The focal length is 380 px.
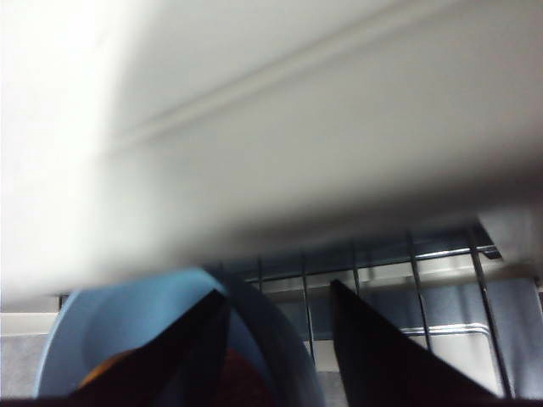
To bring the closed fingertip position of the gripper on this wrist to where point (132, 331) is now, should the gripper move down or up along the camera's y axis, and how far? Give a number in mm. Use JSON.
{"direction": "down", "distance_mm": 28}

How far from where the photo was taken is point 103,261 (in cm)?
16.2

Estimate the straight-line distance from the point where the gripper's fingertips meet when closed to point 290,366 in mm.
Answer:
22

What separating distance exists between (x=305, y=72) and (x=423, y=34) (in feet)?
0.13

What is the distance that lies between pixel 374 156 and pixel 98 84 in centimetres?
12.6

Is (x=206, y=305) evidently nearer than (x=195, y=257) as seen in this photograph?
Yes

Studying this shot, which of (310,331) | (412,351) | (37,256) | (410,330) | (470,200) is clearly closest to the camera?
(412,351)

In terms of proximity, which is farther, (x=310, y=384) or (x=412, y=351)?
(x=310, y=384)

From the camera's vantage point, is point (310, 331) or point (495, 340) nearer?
point (495, 340)

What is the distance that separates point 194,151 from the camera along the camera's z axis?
0.491 ft

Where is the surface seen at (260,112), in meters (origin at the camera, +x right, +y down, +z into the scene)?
(-0.006, -0.033, 0.141)

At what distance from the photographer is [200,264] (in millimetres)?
152

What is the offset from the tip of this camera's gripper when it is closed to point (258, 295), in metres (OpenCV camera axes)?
(-0.008, 0.002, 0.008)

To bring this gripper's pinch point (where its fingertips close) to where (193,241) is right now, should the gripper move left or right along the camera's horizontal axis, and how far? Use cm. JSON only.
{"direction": "left", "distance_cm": 3.4}

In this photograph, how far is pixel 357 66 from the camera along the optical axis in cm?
12.8

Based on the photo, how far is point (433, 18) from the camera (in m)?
0.12

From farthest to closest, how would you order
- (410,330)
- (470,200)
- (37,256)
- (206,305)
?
(410,330)
(37,256)
(470,200)
(206,305)

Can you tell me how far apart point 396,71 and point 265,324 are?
0.09 meters

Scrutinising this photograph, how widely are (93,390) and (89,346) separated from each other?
0.374 ft

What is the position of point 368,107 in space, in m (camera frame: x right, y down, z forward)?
(0.029, -0.031, 0.124)

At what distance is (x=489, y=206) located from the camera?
12.8 centimetres

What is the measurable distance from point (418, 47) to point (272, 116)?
52 mm

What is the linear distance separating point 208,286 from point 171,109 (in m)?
0.07

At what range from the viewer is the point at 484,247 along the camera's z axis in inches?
7.72

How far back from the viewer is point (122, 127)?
0.544 ft

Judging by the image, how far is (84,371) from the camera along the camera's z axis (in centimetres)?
16.4

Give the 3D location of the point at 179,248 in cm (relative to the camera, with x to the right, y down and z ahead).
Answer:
(-3.8, 1.8, 14.9)
